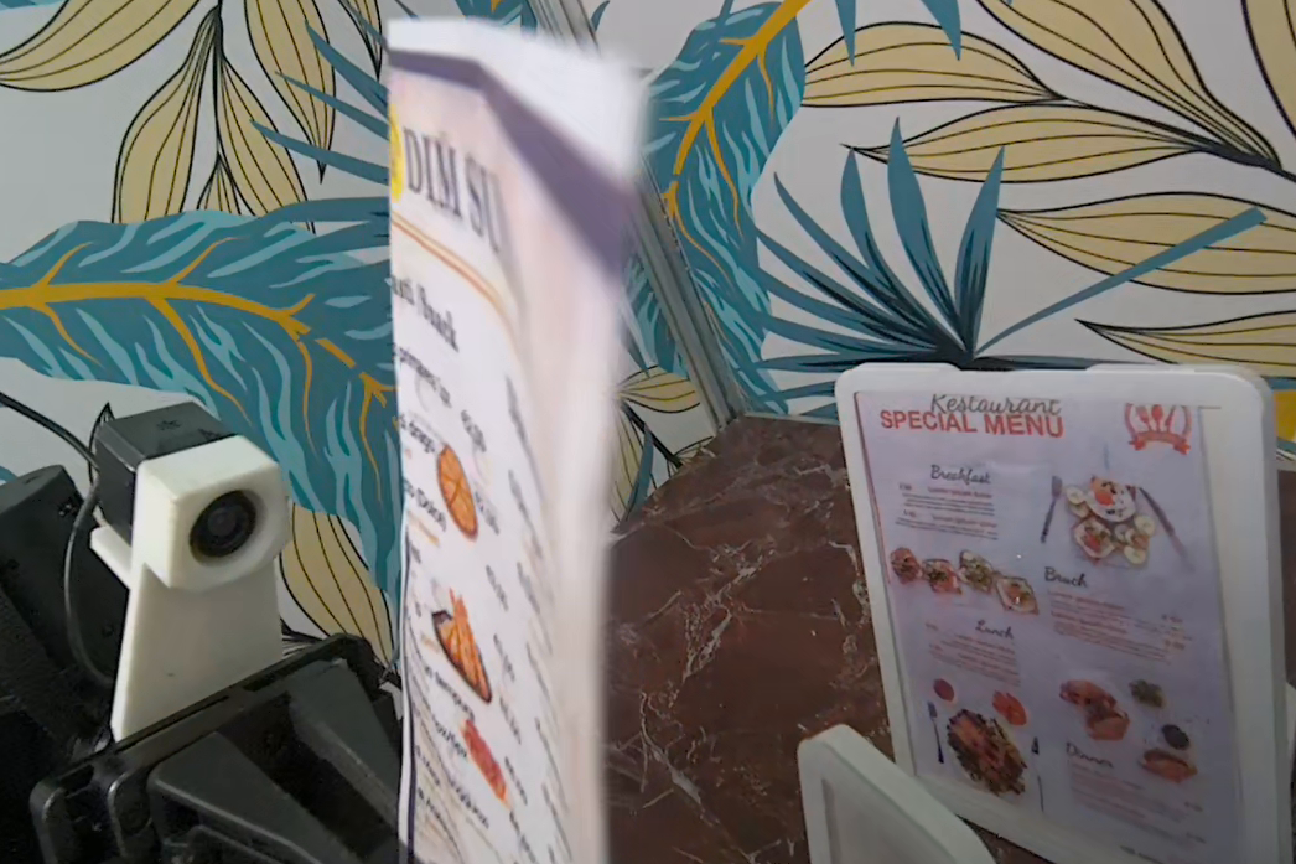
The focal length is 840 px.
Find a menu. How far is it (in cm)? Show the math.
Location: (1041, 500)
Opposite edges: (1024, 395), (1068, 827)
Size in the image = √((1068 − 1024)² + (827 − 395)²) = 434 px
Physical size ≈ 18.8 cm
Depth = focal length × physical size / size in the image = 840 × 18.8 / 434 = 36.4 cm
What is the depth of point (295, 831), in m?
0.20
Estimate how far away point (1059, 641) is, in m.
0.35
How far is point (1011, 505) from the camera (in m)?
0.35
